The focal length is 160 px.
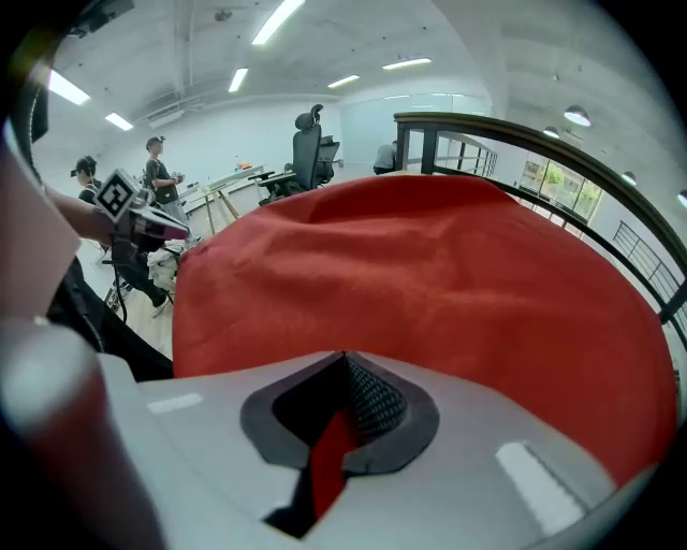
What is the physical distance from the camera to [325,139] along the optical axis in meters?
2.245

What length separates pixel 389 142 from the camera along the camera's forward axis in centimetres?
436.5

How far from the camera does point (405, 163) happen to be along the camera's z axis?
0.699m

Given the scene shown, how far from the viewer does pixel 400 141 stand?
628 millimetres

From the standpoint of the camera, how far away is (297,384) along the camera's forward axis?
67mm

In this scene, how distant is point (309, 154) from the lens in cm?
98.0

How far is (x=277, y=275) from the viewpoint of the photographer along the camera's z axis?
181mm
